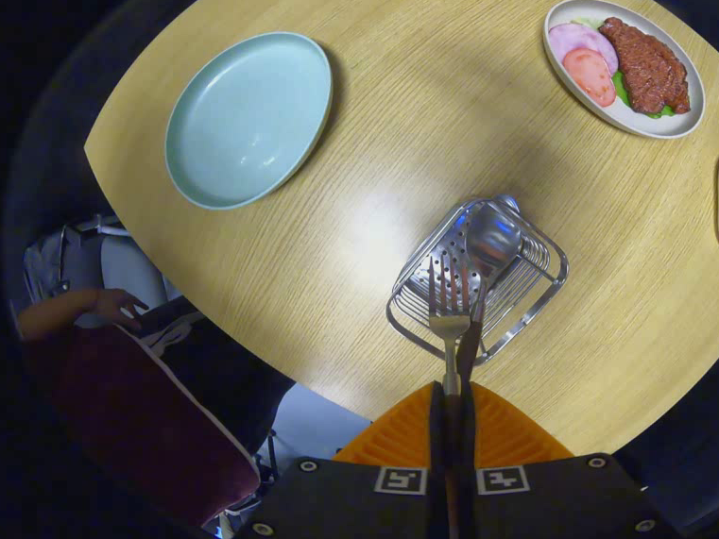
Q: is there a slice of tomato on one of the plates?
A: yes, there is
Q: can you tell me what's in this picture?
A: a gripper holds a fork over a wire basket of utensils on a wooden table, with an empty pale blue plate, a plate of meat and vegetables, and a person sitting off to the side.
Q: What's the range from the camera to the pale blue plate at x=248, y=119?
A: 26.8 cm
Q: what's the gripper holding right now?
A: a metal fork
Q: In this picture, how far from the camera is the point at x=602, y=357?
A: 24.4 cm
